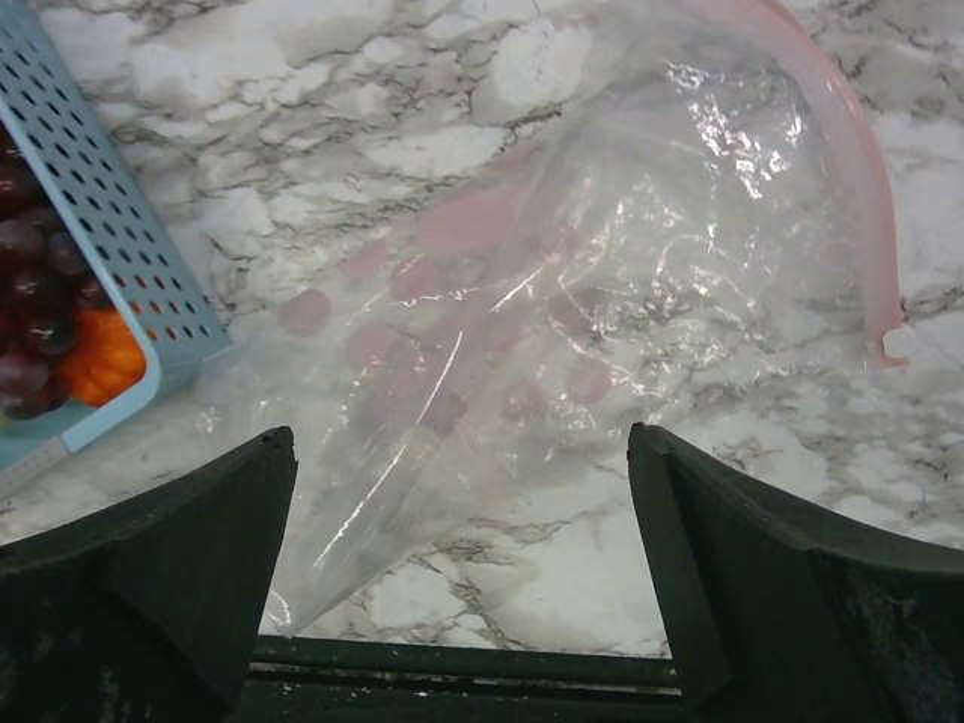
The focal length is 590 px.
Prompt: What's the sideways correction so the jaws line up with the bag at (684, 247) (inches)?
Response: Right: 4.4in

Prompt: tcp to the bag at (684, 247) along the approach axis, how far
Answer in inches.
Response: ~6.7in

